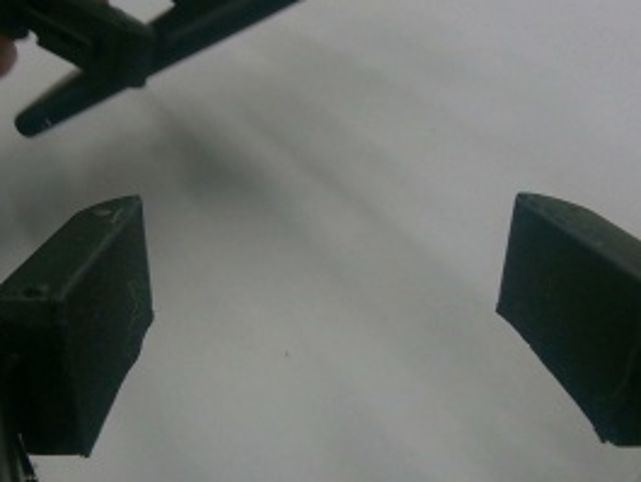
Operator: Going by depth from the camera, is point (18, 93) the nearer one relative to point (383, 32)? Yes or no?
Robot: no
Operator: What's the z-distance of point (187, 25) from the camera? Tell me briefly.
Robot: I'd say 182 mm.
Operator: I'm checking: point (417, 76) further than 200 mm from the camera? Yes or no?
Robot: yes
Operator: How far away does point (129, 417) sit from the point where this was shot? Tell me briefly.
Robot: Approximately 221 mm.
